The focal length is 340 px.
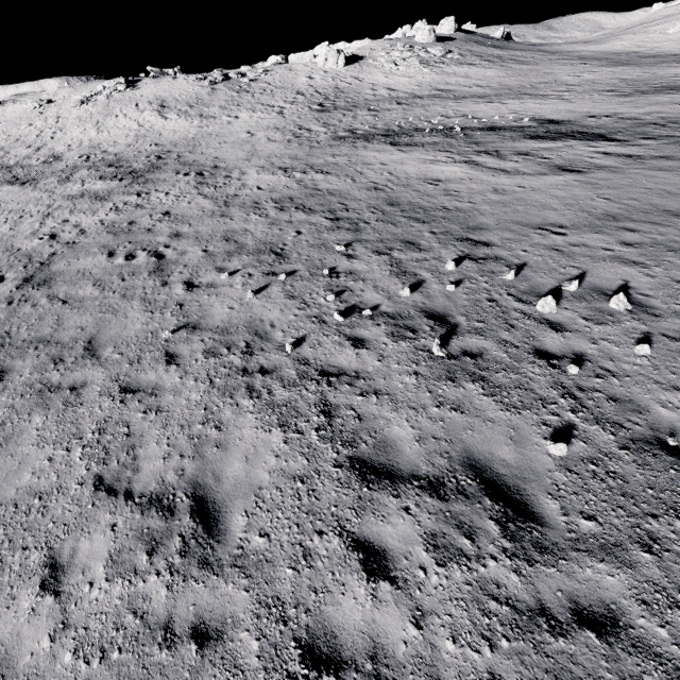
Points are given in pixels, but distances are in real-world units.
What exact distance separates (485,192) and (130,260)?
13.7 metres

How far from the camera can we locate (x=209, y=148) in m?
27.1

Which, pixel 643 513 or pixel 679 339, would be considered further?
pixel 679 339

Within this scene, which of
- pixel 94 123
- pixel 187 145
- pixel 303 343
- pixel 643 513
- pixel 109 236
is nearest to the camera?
pixel 643 513

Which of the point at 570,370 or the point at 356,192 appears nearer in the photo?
the point at 570,370

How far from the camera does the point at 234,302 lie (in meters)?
9.16

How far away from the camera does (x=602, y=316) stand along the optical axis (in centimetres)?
714

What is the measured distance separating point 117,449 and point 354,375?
4.33 meters

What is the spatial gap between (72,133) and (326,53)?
32.7m

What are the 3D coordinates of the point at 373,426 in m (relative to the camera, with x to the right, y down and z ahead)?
(0.55, 1.43, 5.62)

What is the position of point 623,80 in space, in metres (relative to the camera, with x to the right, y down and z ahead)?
(26.99, -24.76, 32.41)

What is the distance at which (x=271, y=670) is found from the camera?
3457 mm

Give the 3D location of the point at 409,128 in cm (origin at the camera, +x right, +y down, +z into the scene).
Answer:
(539, -1641, 2633)

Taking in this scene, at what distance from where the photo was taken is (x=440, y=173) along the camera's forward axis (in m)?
16.3

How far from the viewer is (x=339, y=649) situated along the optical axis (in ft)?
11.6

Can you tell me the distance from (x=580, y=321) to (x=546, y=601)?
5473 millimetres

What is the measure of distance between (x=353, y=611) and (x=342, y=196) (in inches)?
579

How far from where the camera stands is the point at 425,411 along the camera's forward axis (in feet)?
18.8

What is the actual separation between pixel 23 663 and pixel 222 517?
2349 millimetres

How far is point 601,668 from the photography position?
3215 millimetres

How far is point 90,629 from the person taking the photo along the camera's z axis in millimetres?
3898

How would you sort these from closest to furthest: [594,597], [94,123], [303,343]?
[594,597], [303,343], [94,123]

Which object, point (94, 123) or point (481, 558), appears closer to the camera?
point (481, 558)
